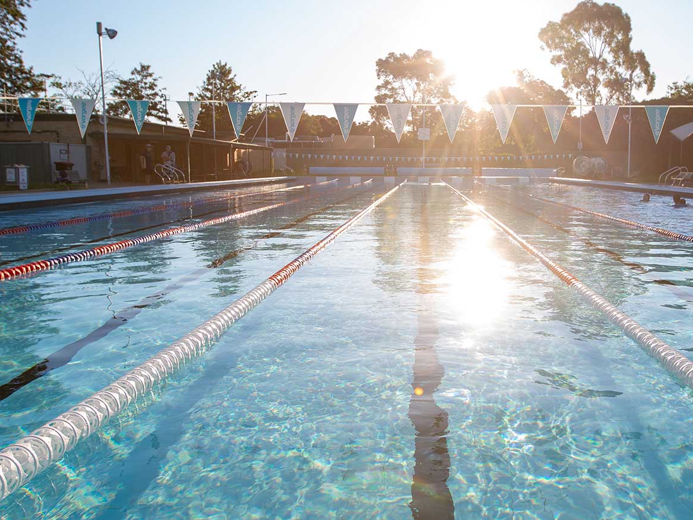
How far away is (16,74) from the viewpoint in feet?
126

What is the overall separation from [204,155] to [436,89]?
3892 cm

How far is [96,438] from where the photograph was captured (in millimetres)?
2939

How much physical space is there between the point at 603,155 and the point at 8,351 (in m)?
36.0

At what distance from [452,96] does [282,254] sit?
6113 centimetres

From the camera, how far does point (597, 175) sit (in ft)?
105

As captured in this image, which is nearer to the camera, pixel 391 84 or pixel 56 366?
pixel 56 366

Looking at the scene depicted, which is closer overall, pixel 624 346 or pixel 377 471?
pixel 377 471

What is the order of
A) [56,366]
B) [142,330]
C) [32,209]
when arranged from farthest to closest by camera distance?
[32,209] → [142,330] → [56,366]

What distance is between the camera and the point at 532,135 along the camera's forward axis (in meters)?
46.0

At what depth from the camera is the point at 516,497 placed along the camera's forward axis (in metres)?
2.31

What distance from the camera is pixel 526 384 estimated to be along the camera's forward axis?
10.9 ft

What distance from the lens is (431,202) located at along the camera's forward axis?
16.8m

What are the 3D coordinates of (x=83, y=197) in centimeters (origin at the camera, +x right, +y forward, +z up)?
(-587, 1730, 143)

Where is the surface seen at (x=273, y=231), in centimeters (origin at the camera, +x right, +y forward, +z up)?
(-101, 1057, 40)

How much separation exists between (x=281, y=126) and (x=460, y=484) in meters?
63.8

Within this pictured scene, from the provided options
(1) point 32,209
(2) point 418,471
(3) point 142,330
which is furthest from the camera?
(1) point 32,209

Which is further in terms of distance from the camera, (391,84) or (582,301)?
(391,84)

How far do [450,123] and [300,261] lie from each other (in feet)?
24.8

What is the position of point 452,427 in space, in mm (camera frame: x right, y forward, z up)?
(431, 2871, -673)

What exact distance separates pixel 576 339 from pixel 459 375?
99 cm

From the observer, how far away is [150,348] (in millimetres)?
4223

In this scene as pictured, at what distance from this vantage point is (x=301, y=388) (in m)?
3.39
